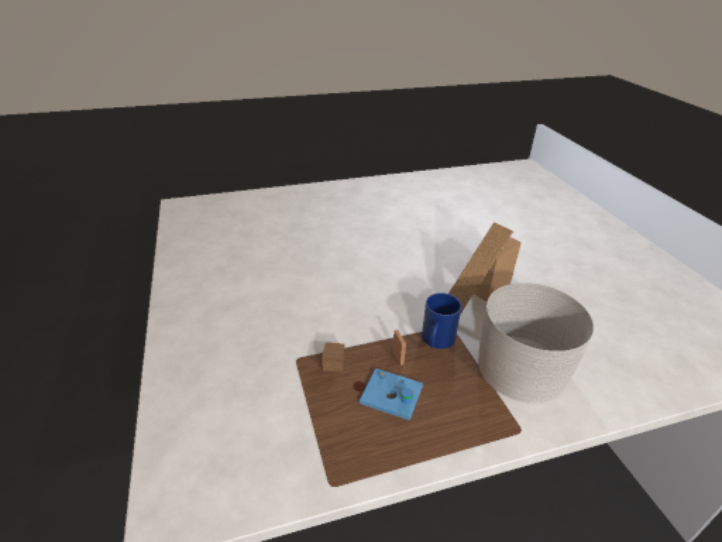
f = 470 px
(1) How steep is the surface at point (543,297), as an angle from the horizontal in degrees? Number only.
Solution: 89
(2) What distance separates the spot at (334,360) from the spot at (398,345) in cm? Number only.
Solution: 12.8
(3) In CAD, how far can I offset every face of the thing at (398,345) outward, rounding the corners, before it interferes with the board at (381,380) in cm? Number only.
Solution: 3.3
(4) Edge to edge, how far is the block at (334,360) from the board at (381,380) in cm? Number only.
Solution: 5.9
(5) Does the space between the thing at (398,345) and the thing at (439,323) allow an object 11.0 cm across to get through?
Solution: no
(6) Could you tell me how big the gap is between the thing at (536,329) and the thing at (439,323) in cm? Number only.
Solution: 4.9
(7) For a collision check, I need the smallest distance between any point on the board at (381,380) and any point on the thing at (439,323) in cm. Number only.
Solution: 7.8
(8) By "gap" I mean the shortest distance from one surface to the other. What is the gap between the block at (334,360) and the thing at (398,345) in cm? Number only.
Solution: 9.9
